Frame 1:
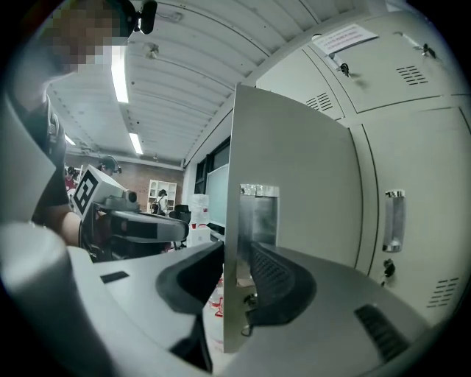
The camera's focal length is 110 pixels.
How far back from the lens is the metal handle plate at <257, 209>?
10.9cm

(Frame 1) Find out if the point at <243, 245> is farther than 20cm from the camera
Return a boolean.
false

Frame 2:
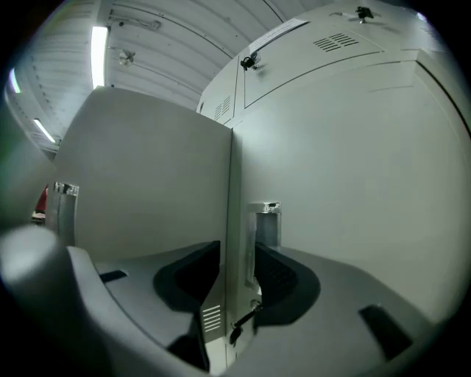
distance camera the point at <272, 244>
11.3cm

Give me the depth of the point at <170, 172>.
12.9cm

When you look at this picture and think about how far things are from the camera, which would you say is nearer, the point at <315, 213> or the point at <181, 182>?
the point at <315, 213>

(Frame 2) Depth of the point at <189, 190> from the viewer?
14.2cm

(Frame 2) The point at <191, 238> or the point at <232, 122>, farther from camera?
the point at <232, 122>

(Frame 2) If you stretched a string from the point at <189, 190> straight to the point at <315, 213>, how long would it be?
14.7cm

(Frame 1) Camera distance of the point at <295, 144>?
12.1cm

